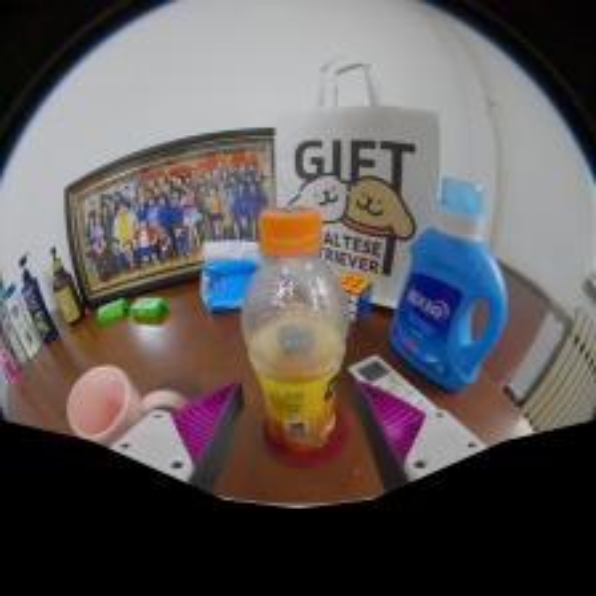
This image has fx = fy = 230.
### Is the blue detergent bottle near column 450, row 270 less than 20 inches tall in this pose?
Yes

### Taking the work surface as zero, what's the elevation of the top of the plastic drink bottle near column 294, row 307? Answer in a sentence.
The top of the plastic drink bottle near column 294, row 307 is 8.6 inches above the work surface.

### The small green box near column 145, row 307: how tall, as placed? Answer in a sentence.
The small green box near column 145, row 307 stands 0.8 inches high.

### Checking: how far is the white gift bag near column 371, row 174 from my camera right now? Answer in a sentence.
From the viewpoint of this photo, the white gift bag near column 371, row 174 is 12.2 inches away.

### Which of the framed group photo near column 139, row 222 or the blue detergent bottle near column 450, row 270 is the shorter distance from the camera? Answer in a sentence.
Out of the framed group photo near column 139, row 222 and the blue detergent bottle near column 450, row 270, closest to the camera is the blue detergent bottle.

